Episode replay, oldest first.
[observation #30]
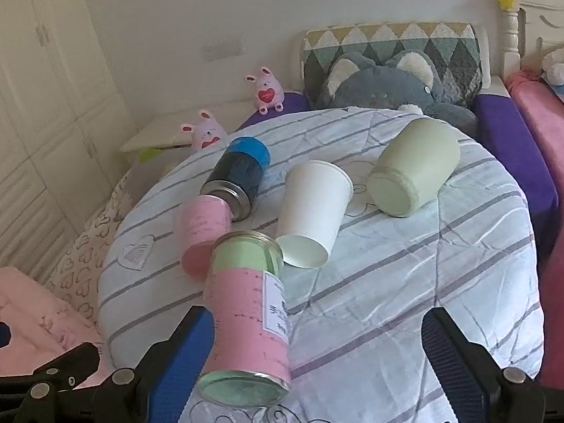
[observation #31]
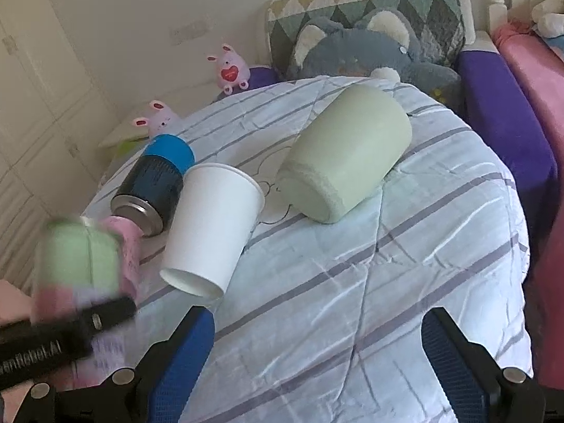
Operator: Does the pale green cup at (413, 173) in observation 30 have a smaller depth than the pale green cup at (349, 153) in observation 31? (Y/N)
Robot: N.
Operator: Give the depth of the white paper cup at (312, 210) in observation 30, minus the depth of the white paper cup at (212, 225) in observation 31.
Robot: 67 mm.
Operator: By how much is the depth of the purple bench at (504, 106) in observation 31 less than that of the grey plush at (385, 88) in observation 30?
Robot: 390 mm.
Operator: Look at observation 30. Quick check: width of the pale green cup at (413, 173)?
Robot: Roughly 74 mm.
